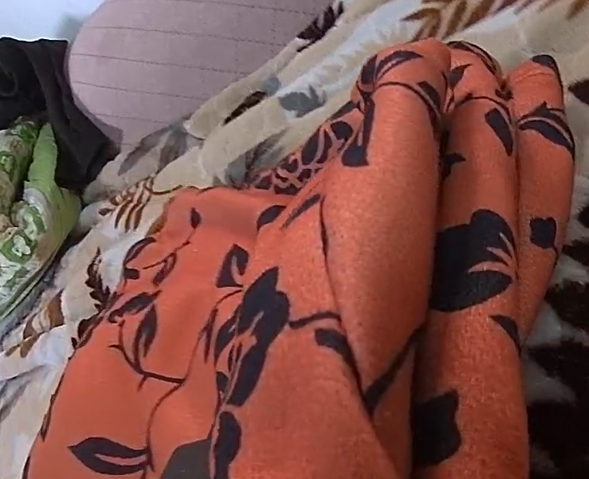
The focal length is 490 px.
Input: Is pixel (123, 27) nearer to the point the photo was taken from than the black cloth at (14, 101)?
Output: yes
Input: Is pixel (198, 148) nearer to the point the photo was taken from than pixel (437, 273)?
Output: no
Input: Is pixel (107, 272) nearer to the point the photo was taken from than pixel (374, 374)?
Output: no
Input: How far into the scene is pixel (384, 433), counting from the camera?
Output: 6.8 cm
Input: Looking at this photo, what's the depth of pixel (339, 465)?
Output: 6.0 cm
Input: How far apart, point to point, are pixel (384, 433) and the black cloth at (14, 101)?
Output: 66.6 cm
